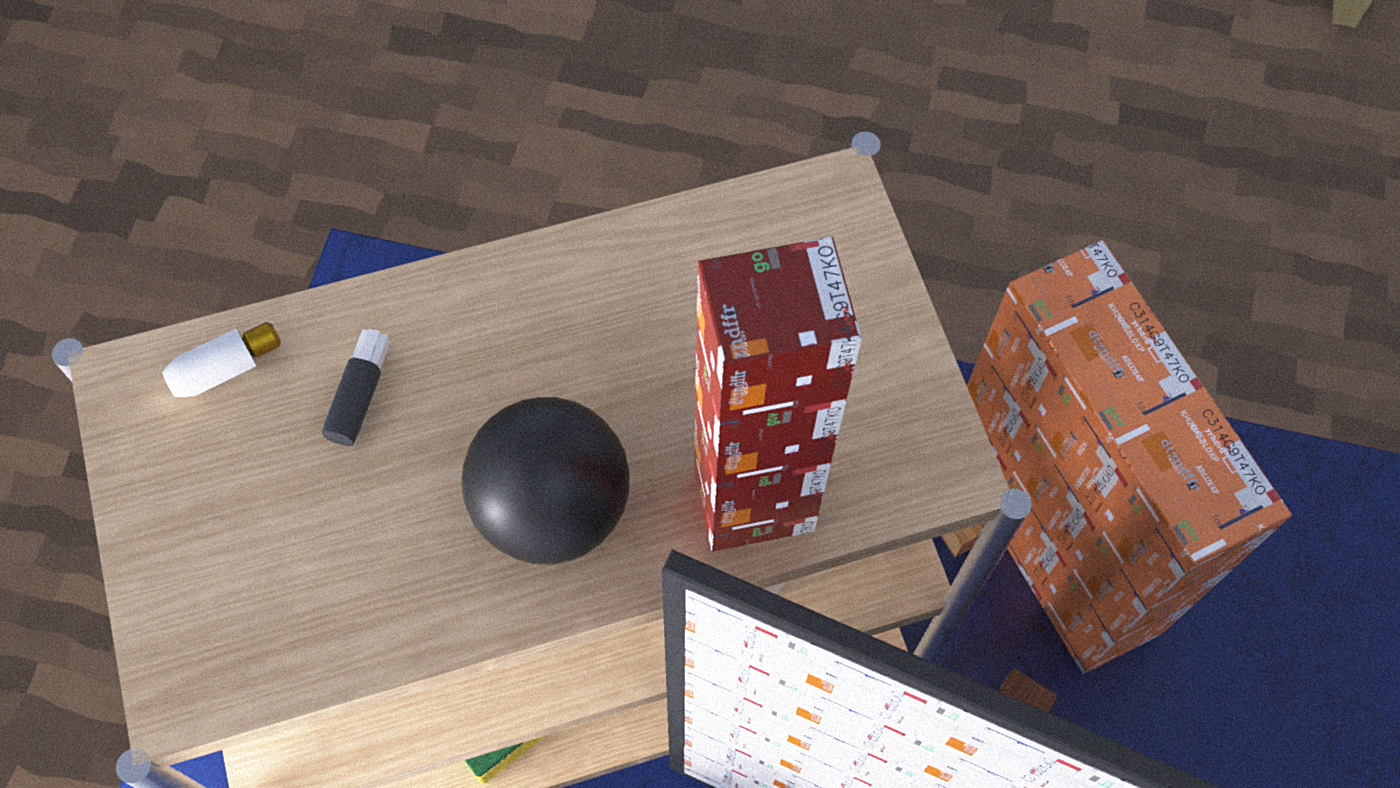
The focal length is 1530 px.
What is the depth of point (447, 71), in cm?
217.5
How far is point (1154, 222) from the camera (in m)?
2.09
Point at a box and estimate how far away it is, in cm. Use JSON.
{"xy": [1112, 458], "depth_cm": 76.7}
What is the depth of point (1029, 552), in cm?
93.2
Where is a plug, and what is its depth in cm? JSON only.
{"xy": [356, 388], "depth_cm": 64.8}
